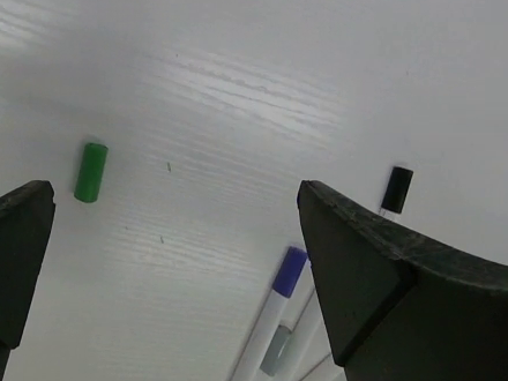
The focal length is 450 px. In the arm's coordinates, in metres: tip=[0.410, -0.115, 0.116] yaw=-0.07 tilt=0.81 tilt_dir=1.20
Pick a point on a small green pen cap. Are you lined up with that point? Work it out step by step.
Small green pen cap: at (95, 152)
Going straight down, the gripper lands at: (125, 146)
Gap right in the image: about -0.017 m
Gap up in the image: about -0.002 m
Image right, in the arm's axes = (cos(yaw), sin(yaw)) = (cos(-0.07), sin(-0.07)) = (0.998, -0.070)
Image up, in the arm's axes = (-sin(yaw), cos(yaw)) = (0.070, 0.998)
Move = gap right * image right + gap up * image up = -0.017 * (0.998, -0.070) + (-0.002) * (0.070, 0.998) = (-0.017, -0.001) m
New position = tip + move = (0.410, -0.115) + (-0.017, -0.001) = (0.393, -0.116) m
Length of the move = sqrt((-0.017)^2 + (-0.001)^2) = 0.017 m
Lined up (within 0.02 m)? 0.017 < 0.02, so yes
